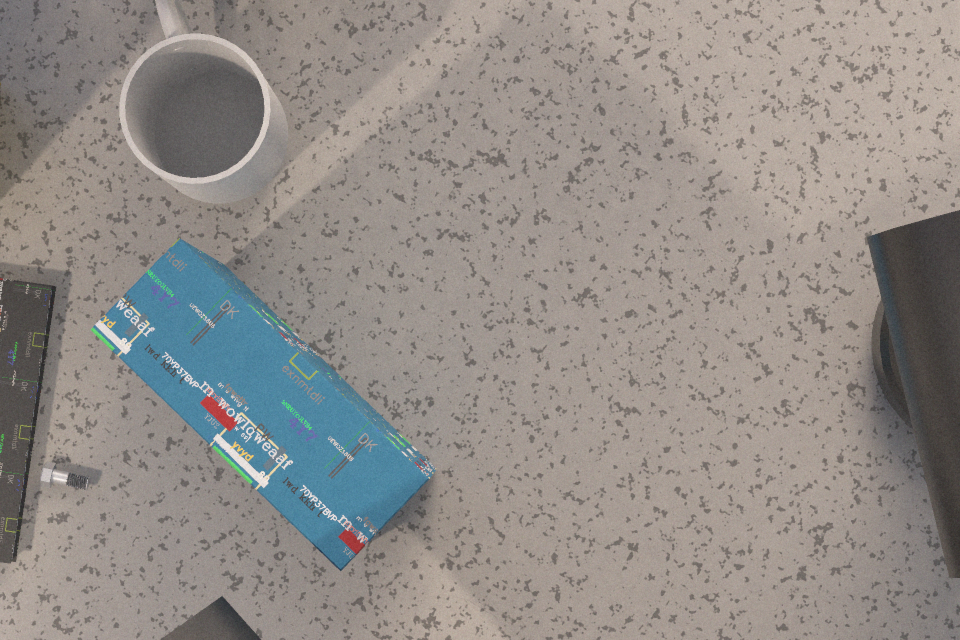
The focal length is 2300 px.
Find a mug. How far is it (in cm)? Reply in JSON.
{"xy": [202, 114], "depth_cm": 128.7}
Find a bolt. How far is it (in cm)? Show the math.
Pixel: (62, 477)
Opposite edges: (41, 473), (88, 484)
Size in the image = √((88 − 41)² + (484 − 473)²) = 48 px
Real size ≈ 2.7 cm
Depth = focal length × real size / size in the image = 2300 × 2.7 / 48 = 129.4 cm
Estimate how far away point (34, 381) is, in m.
1.270
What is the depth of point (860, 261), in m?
1.288
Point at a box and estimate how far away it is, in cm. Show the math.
Pixel: (264, 401)
Opposite edges: (139, 279), (388, 520)
Size in the image = √((388 − 139)² + (520 − 279)²) = 347 px
Real size ≈ 16.4 cm
Depth = focal length × real size / size in the image = 2300 × 16.4 / 347 = 108.7 cm
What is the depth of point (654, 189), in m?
1.289
